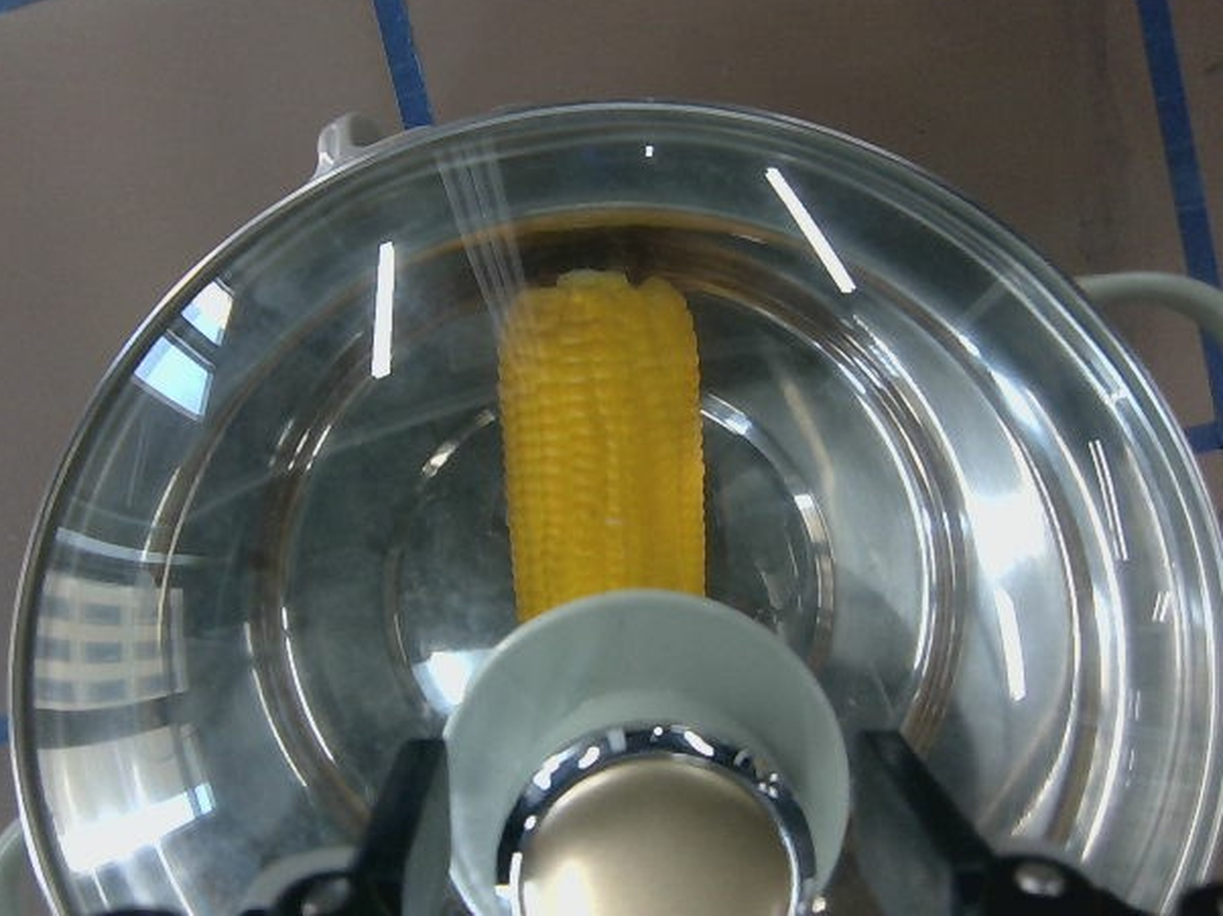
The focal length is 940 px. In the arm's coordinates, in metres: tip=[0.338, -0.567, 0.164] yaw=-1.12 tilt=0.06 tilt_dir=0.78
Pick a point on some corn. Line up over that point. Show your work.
Corn: at (598, 348)
Spot straight below the gripper: (648, 775)
Error right in the picture ≈ -0.008 m
Error up in the picture ≈ 0.076 m
Picture right, in the arm's axes = (cos(yaw), sin(yaw)) = (cos(-1.12), sin(-1.12)) = (0.436, -0.900)
Picture up, in the arm's axes = (-sin(yaw), cos(yaw)) = (0.900, 0.436)
Move = error right × picture right + error up × picture up = -0.008 × (0.436, -0.900) + 0.076 × (0.900, 0.436) = (0.065, 0.040) m
Target = tip + move = (0.338, -0.567) + (0.065, 0.040) = (0.403, -0.527) m
Distance to move = √(0.065² + 0.040²) = 0.076 m
Lined up before the move (within 0.02 m)? 0.076 ≥ 0.02, so no
